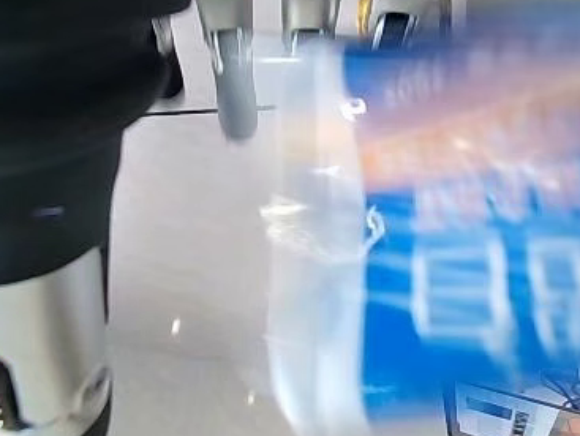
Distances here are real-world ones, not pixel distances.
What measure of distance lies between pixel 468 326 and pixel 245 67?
114 millimetres

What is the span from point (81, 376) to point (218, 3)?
113mm

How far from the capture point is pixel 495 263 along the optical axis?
116 millimetres

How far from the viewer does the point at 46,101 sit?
0.175 feet

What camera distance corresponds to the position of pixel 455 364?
0.377 feet

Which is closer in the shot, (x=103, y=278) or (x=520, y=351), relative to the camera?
(x=103, y=278)

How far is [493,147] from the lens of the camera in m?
0.122

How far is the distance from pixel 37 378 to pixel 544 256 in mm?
105

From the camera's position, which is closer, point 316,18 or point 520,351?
point 520,351

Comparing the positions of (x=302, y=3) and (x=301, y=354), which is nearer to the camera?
(x=301, y=354)

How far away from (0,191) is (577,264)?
0.111 metres

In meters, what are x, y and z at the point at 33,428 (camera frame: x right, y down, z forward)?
(-0.047, 0.039, 0.091)

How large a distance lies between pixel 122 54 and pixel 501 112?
0.319 ft

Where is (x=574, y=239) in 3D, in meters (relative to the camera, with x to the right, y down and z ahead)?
(0.061, 0.004, 0.113)

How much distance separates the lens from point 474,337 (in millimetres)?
115

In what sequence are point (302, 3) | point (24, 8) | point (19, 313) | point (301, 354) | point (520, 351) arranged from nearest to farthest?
point (24, 8) → point (19, 313) → point (520, 351) → point (301, 354) → point (302, 3)

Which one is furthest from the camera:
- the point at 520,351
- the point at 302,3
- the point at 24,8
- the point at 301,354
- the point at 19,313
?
the point at 302,3

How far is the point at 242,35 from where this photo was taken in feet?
0.557

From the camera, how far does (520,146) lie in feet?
0.396

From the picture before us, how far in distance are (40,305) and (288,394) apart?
82 mm

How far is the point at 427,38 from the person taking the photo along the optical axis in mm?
140

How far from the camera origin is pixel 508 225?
117 mm

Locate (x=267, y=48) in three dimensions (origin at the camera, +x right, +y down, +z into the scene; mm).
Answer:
(-8, -60, 173)
